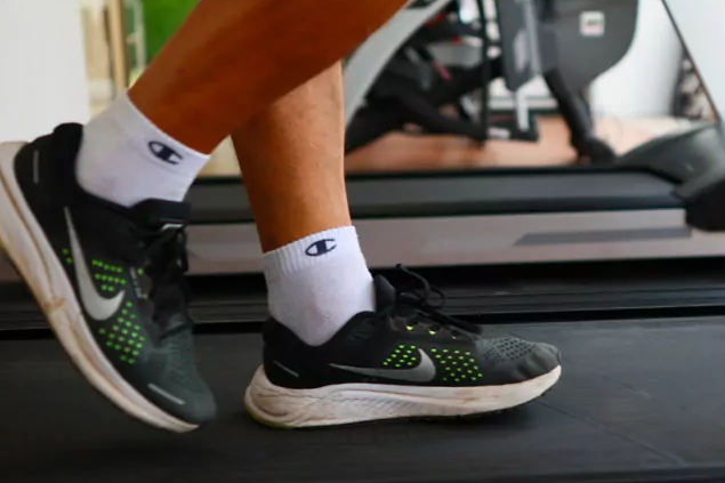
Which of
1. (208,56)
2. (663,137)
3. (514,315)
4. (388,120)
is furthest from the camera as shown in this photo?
(388,120)

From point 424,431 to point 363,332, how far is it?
12 cm

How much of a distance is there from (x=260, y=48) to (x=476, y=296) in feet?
2.92

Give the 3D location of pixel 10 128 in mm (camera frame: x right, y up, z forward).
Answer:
(-1129, 362, 3619)

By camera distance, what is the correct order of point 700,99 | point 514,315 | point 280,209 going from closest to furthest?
point 280,209 < point 514,315 < point 700,99

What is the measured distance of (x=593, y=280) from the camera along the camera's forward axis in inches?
101

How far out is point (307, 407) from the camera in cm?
111

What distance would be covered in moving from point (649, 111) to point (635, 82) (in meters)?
0.22

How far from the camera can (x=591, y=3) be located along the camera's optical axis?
4900 millimetres

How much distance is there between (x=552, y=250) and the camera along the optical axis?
2502 mm

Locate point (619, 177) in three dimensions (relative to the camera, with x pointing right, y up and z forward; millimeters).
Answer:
(721, 181, 2957)

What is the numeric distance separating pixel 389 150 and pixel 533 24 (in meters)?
1.05

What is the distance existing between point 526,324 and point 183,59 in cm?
82

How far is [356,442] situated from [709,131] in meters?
2.33

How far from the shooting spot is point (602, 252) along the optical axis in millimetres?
2506

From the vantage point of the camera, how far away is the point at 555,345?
56.7 inches

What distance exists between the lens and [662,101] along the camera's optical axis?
7.28 meters

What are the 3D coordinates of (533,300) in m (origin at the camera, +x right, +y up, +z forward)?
(0.27, -0.09, 1.69)

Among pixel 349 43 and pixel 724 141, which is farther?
pixel 724 141

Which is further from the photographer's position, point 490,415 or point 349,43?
point 490,415

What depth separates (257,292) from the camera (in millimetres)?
2509

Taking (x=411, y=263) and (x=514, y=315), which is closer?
(x=514, y=315)

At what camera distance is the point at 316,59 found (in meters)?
0.92
